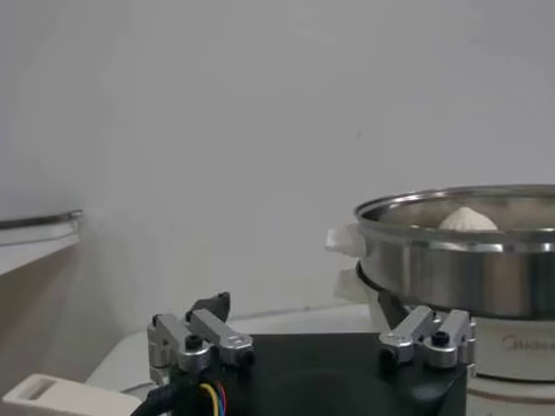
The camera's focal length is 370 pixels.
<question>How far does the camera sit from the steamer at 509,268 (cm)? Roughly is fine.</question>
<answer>28</answer>
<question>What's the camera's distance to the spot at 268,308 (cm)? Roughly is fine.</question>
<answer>72</answer>
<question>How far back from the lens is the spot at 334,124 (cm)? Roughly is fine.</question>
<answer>66</answer>
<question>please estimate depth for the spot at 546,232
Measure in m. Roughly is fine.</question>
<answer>0.27</answer>
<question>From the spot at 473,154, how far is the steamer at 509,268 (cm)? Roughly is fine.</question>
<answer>46</answer>
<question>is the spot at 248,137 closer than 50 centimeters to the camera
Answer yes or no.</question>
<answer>no</answer>
